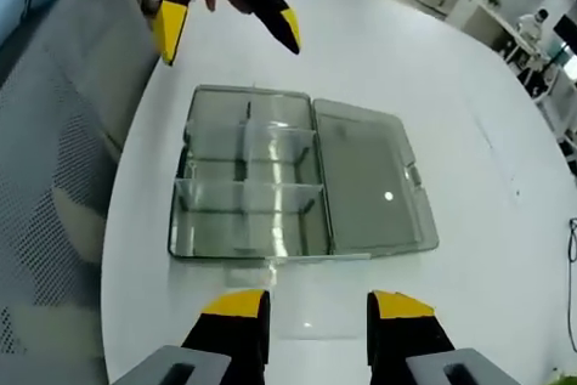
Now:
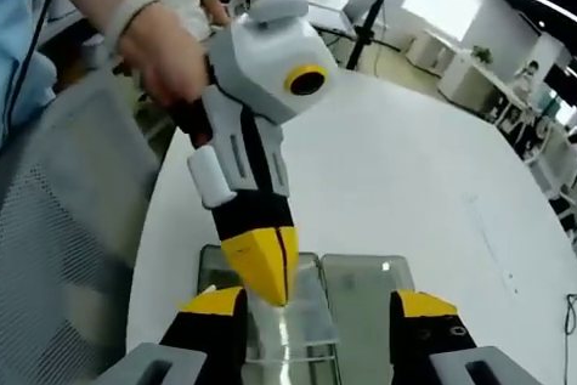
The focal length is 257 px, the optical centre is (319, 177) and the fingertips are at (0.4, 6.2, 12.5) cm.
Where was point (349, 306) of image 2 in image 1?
[342, 156]
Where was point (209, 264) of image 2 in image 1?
[201, 106]
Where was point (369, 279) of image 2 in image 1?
[364, 134]
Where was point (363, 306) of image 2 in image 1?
[357, 160]
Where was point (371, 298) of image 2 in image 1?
[365, 153]
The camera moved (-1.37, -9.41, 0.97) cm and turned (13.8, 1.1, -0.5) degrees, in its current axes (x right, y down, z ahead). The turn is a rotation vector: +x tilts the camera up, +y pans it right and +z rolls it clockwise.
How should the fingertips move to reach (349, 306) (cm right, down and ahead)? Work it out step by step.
Match in image 1: (342, 156)
Lens distortion: too large to triangulate
Estimated depth: about 23.9 cm
Right of the camera: about 3.1 cm
Down from the camera: about 13.2 cm
From the fingertips = (right, down, depth) - fingertips = (3.1, 13.2, 23.9) - (0.4, 6.2, 12.5) = (2.7, 7.0, 11.4) cm
Would closing now pinch that exact spot? no
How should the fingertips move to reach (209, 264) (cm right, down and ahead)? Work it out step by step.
Match in image 1: (201, 106)
Lens distortion: too large to triangulate
Estimated depth: about 21.3 cm
Right of the camera: about -10.1 cm
Down from the camera: about 8.0 cm
From the fingertips = (right, down, depth) - fingertips = (-10.1, 8.0, 21.3) - (0.4, 6.2, 12.5) = (-10.5, 1.8, 8.8) cm
Would closing now pinch that exact spot? no
